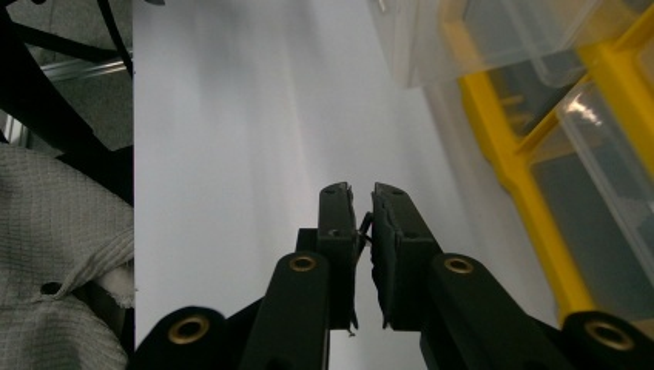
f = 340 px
Guess how far pixel (31, 218) is from the lens. Report lengths in centimetres. Just the number.
30.5

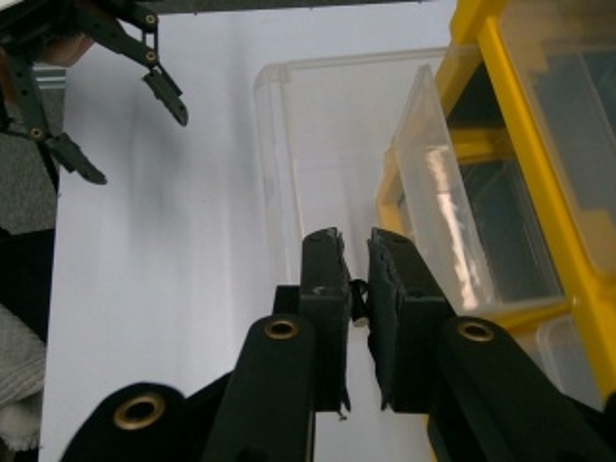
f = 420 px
Guess how far the yellow drawer cabinet at (534, 129) is from the lens. Report lengths in centimetres. Just the number.
15.7

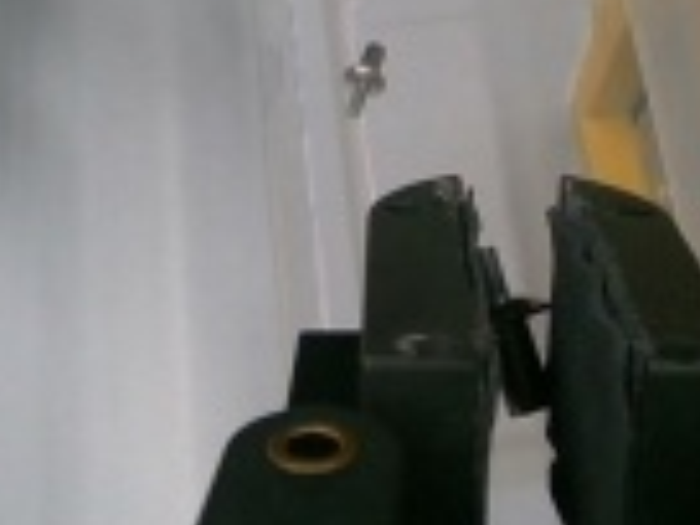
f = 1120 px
Guess how far pixel (244, 306) is from the lens. Report lengths in centimetres. Just the number.
35.8

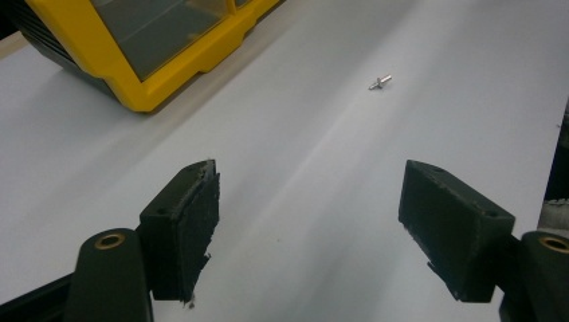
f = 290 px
Guess how far pixel (499, 58) is from the lens. Report lengths in centimetres. Just the number.
26.1

